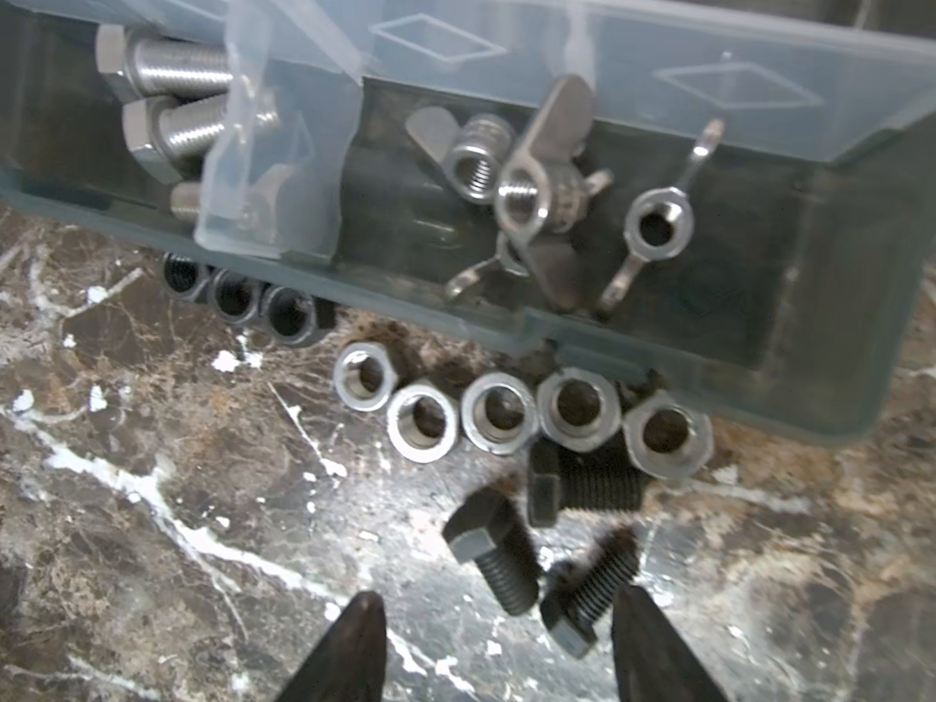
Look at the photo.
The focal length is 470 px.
jaw tips to the black screws @ x=495, y=560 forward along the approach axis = 0.04 meters
